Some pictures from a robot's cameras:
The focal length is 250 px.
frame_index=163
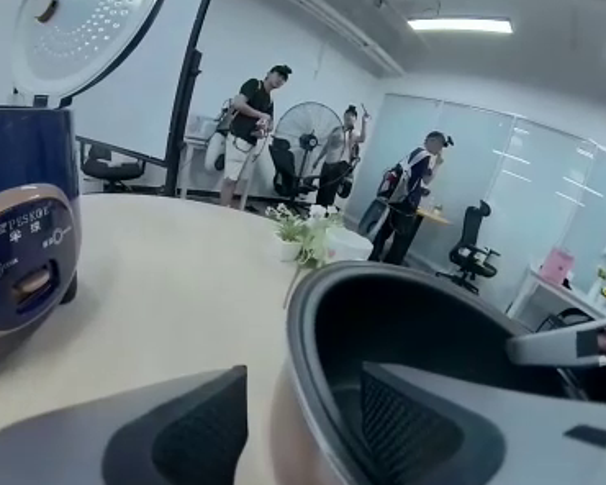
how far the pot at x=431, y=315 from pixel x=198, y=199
3.11 m

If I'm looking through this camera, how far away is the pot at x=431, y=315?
0.21 m

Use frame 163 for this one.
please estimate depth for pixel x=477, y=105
2.74 m

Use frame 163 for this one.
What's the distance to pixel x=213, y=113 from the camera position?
2.65 m

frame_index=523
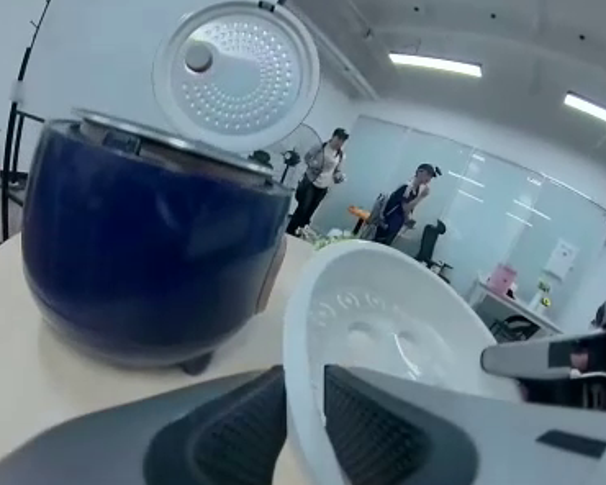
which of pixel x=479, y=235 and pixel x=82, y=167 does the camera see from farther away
pixel x=479, y=235

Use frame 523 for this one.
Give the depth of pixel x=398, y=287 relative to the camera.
0.17 m

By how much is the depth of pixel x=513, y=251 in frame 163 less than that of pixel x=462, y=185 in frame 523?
0.68 m

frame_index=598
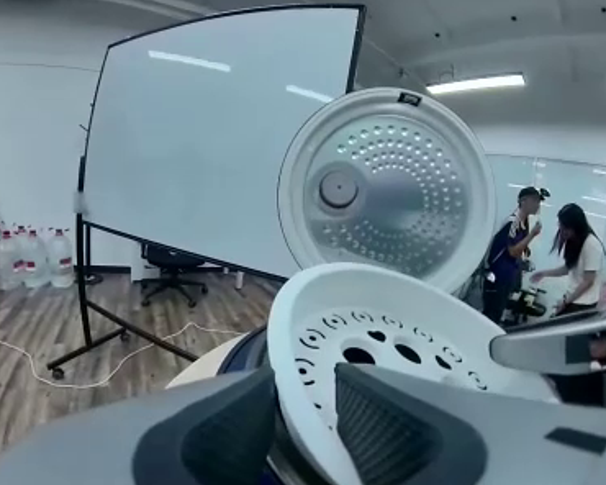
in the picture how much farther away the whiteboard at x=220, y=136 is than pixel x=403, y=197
0.47 m

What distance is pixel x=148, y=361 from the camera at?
1.27 m

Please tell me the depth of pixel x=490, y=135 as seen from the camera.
3.04 m

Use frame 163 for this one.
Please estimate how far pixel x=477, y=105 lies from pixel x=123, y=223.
4.06 m

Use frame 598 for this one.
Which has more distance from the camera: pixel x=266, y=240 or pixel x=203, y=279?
pixel x=203, y=279

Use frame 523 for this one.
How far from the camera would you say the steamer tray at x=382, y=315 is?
0.16 m

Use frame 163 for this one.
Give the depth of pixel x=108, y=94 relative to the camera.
0.59 m

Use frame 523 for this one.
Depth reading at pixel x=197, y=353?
0.21 m

